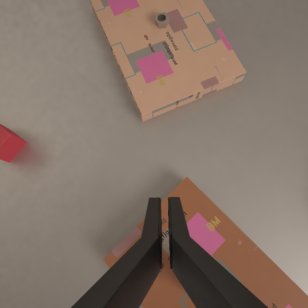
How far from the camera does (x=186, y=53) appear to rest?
34.1 cm

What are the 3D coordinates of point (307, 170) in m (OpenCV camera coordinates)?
(0.209, 0.023, 0.313)

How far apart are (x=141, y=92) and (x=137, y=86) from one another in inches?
0.45

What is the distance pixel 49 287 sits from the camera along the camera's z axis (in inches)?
11.58

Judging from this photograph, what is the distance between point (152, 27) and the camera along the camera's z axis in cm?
35.6

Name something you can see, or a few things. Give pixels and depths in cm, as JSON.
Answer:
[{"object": "nut", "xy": [162, 17], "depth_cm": 35.4}, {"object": "box", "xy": [168, 52], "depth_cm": 34.3}, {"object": "book", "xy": [222, 248], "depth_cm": 27.4}]

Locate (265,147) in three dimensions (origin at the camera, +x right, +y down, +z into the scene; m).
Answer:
(0.156, -0.010, 0.324)

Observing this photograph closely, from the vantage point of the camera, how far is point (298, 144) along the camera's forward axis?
323mm

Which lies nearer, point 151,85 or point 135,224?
point 135,224

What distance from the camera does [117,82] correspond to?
1.187ft

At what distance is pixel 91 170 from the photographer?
0.329 metres

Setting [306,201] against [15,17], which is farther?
[15,17]

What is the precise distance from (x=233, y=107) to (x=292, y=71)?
0.359 feet

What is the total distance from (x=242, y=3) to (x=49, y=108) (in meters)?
0.358

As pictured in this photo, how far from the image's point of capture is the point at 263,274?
26.5cm

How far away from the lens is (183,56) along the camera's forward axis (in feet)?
1.117

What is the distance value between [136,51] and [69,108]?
0.132 meters
